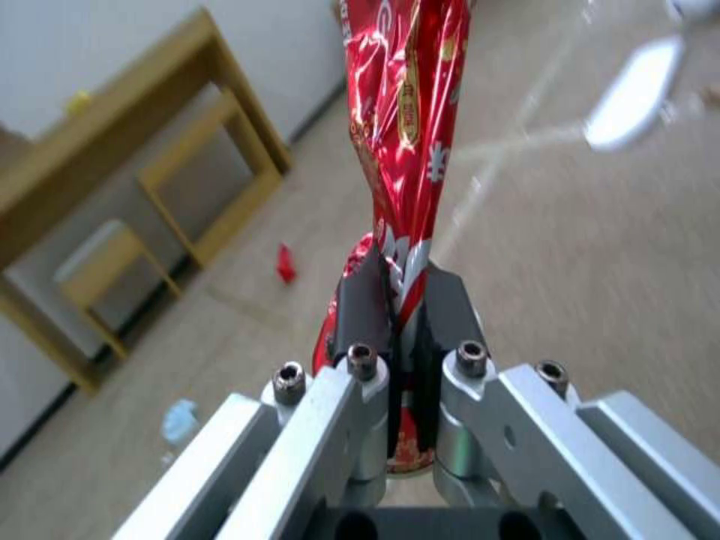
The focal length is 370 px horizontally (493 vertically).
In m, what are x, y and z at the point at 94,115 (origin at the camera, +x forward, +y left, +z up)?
(1.700, 1.261, 0.542)

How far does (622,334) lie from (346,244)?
2.439ft

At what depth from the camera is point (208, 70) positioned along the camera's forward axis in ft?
7.237

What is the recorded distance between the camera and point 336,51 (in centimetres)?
286.3

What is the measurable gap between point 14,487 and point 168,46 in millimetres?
1667

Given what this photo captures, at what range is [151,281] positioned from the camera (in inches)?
86.68

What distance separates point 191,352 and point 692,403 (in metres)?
1.328

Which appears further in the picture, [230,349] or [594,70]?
[230,349]

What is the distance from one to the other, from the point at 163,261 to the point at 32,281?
0.614 m

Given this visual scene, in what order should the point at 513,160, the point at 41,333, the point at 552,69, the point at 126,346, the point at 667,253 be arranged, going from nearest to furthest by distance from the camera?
the point at 667,253
the point at 513,160
the point at 552,69
the point at 41,333
the point at 126,346

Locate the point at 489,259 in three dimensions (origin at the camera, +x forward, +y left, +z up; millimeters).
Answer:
(657, -229, 13)

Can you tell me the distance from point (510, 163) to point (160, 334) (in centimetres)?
159.6

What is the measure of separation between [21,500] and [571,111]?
83.50 inches

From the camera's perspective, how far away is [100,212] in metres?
2.061

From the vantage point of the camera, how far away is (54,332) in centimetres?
180.1

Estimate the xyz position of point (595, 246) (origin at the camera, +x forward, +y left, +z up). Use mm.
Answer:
(536, -344, 25)

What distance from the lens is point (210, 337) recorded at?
1284 mm

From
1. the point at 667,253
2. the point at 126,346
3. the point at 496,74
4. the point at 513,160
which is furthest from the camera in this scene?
the point at 126,346

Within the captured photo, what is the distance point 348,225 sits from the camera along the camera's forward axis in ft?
3.778

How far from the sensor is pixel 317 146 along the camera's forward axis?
2.171 m

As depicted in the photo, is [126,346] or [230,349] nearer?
[230,349]

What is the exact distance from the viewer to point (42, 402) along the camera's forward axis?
6.308 feet

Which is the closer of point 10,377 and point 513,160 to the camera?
point 513,160
